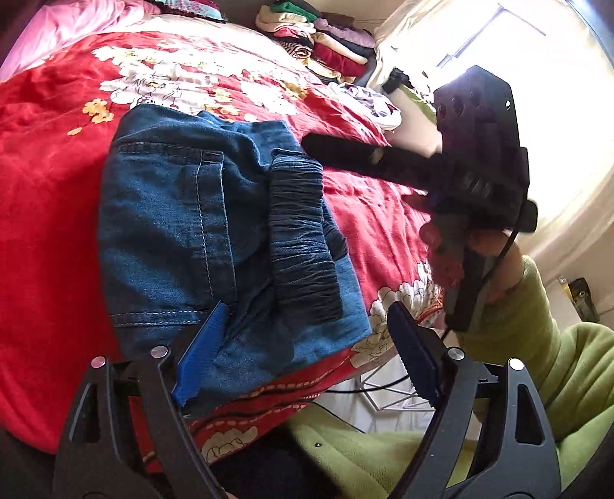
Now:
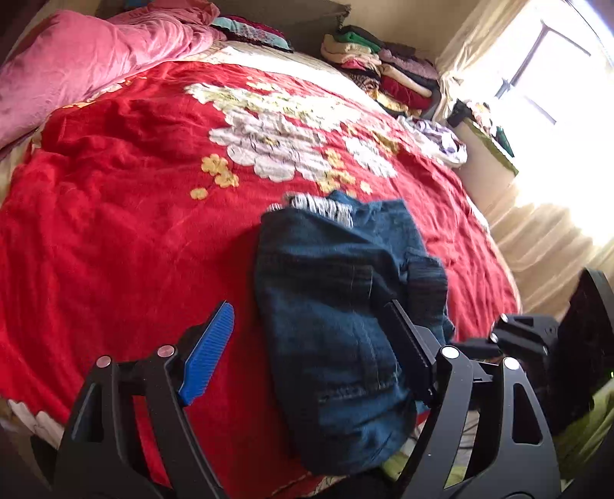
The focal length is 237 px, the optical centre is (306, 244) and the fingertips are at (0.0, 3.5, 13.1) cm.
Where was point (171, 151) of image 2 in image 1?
[64, 102]
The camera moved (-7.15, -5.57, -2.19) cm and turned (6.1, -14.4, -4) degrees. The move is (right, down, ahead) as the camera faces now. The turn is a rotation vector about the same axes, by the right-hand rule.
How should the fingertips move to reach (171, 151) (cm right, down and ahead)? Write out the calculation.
In image 1: (64, 102)
Lens distortion: too large to triangulate
Depth: about 21.0 cm
Right of the camera: about -14.5 cm
Down from the camera: about -10.1 cm
Offset = (right, down, depth) - fingertips = (-14.5, -10.1, 21.0) - (0.0, 3.5, 13.1) = (-14.5, -13.6, 7.9) cm
Between the fingers? no
